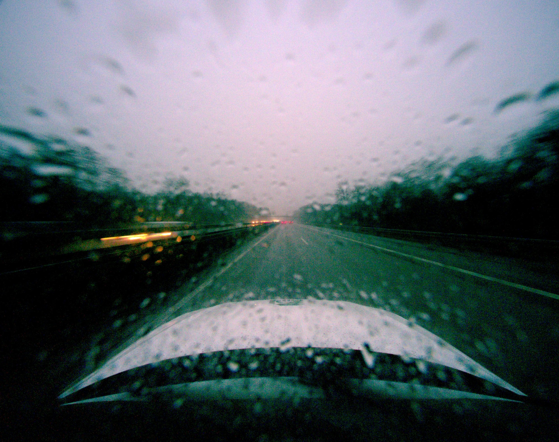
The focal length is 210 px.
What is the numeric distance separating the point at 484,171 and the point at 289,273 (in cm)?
4098

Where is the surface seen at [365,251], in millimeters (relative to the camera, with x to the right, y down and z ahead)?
(4071, 1543, 10388)

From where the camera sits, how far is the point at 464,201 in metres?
32.4

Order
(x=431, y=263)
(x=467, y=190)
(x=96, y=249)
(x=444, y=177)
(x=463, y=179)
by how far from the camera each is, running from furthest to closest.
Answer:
1. (x=444, y=177)
2. (x=463, y=179)
3. (x=467, y=190)
4. (x=431, y=263)
5. (x=96, y=249)

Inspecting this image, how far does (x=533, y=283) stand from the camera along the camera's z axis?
477cm

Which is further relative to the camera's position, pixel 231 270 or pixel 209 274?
pixel 231 270

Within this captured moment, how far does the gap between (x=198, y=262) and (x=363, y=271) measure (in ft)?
17.8

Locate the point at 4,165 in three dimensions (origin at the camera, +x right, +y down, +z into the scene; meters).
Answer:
(-42.12, -8.09, 31.57)

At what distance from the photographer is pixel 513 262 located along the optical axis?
23.8ft

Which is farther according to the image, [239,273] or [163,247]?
[163,247]

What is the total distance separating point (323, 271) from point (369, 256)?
142 inches

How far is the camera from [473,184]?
3234cm

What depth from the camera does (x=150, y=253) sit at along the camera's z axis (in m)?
5.87

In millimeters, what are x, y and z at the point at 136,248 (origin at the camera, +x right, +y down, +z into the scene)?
(-4300, 819, 6106)

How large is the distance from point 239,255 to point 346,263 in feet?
15.2

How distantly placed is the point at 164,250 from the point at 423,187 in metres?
52.4

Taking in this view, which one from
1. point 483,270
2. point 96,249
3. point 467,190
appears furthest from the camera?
point 467,190

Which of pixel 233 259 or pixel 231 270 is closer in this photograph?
pixel 231 270

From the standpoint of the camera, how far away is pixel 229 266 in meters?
7.15

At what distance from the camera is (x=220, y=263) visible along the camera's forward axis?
25.1 ft

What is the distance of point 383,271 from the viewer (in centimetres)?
606

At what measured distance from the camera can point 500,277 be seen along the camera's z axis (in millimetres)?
5378

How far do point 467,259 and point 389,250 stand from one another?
3.13 metres
